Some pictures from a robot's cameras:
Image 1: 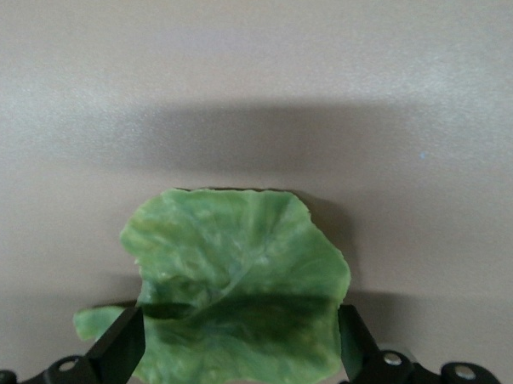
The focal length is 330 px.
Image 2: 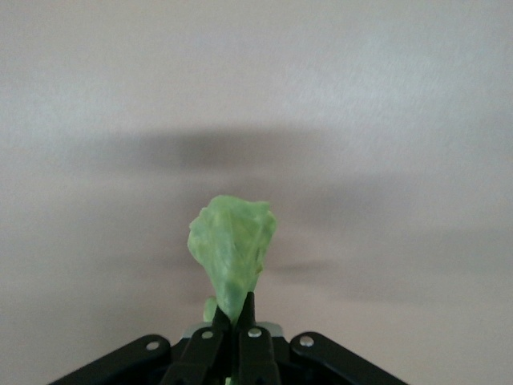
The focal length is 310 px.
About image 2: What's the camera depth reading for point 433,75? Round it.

8 inches

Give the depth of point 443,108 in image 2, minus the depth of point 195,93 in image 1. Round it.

3 inches

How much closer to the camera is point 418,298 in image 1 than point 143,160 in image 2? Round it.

4 inches

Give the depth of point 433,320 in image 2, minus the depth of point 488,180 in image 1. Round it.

5 inches

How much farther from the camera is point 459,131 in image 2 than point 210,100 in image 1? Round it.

3 inches

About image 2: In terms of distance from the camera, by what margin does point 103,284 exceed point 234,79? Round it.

2 inches

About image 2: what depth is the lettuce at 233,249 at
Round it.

6 inches

